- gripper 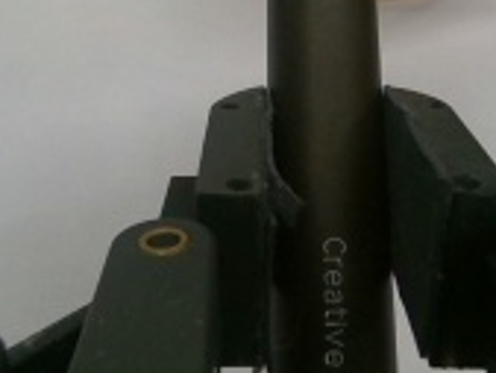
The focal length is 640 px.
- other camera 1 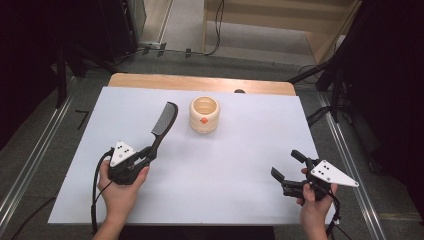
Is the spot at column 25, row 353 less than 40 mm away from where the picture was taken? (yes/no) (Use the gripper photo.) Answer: no
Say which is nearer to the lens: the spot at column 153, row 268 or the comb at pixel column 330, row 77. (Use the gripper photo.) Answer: the spot at column 153, row 268
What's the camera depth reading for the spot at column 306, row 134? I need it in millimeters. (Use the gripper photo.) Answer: about 92 mm
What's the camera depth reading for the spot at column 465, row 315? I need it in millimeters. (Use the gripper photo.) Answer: about 82 mm
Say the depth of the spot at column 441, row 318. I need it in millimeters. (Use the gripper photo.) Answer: about 82 mm
